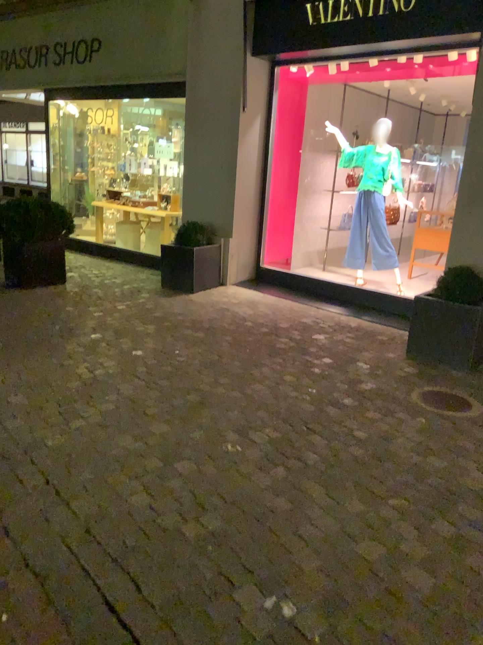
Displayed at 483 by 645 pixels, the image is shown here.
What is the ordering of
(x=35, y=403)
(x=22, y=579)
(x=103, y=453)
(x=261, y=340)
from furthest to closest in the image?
(x=261, y=340)
(x=35, y=403)
(x=103, y=453)
(x=22, y=579)

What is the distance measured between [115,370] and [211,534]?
1802mm

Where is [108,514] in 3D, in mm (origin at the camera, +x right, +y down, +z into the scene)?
(-544, 815, 2189)

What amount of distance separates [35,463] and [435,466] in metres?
1.96

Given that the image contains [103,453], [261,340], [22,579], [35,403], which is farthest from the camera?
[261,340]

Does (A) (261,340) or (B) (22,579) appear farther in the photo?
(A) (261,340)

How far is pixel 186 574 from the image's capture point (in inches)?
74.6

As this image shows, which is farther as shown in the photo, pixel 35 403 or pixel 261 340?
pixel 261 340

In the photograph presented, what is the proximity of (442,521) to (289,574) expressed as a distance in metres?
0.76

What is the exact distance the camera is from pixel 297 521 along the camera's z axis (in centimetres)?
220

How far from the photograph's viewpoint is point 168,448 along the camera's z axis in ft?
8.92

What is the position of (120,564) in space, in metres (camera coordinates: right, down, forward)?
(-0.43, 0.90, 1.92)

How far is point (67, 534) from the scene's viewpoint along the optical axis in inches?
81.1

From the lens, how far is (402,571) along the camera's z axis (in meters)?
1.95

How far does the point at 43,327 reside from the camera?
4434 mm

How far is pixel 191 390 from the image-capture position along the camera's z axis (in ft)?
11.2

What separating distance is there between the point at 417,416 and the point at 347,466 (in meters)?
0.82

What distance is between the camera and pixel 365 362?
4.02 metres

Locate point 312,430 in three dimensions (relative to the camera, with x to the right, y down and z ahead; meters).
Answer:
(0.40, 0.64, 2.96)

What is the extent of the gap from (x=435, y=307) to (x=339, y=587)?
2.72 m

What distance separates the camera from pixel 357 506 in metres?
2.31

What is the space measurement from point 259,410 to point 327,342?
1.42 m
